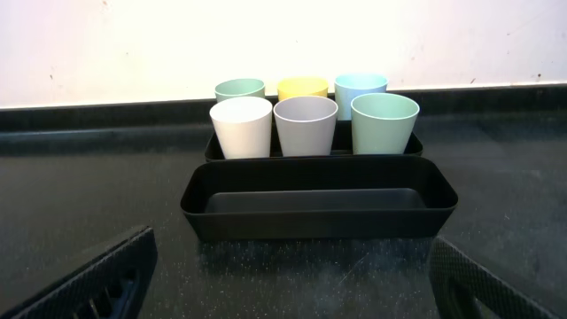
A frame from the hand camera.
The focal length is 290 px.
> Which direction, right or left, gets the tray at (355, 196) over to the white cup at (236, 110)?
left
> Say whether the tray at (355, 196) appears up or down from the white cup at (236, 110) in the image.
down
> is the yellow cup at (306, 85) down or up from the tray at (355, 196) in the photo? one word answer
up
